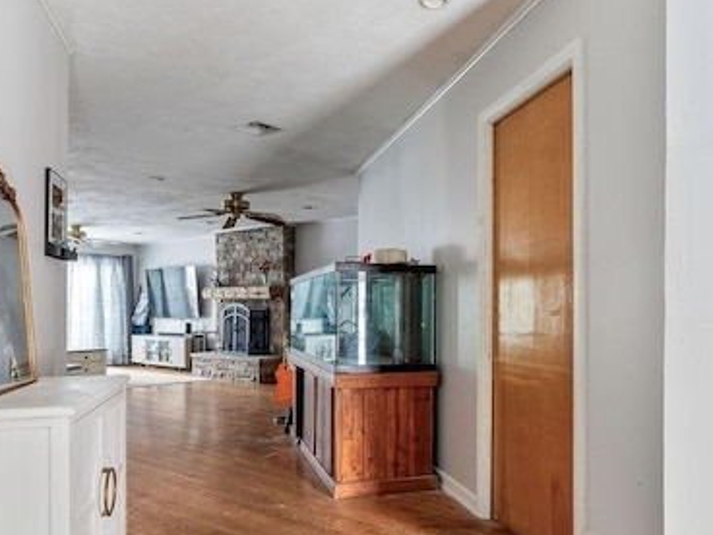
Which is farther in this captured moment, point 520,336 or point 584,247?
point 520,336

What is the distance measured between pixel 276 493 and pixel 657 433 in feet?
7.45

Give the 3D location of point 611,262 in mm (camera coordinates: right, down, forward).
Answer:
(915, -11, 2017)

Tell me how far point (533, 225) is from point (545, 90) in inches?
23.2

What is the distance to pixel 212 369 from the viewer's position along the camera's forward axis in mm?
9221

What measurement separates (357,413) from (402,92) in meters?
1.99

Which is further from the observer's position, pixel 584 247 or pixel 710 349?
pixel 584 247

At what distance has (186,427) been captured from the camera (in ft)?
17.2

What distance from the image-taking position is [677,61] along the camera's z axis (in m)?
1.78

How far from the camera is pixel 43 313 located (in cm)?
253

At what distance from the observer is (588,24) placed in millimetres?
2213

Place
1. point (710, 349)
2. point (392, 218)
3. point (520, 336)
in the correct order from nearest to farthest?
point (710, 349) → point (520, 336) → point (392, 218)

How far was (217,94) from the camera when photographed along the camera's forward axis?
3.62 m

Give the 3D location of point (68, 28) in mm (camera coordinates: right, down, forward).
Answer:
(-1330, -1096, 2786)

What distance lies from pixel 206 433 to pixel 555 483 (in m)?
3.49

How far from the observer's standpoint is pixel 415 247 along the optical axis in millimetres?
4003

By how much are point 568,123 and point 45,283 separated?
2360mm

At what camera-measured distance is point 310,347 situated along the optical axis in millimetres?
4254

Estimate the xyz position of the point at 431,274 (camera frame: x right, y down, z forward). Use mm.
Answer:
(481, 55, 3621)

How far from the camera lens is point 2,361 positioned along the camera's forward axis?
186cm

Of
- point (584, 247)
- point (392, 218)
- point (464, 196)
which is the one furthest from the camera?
point (392, 218)

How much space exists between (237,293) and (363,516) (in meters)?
6.64

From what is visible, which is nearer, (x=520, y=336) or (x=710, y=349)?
(x=710, y=349)
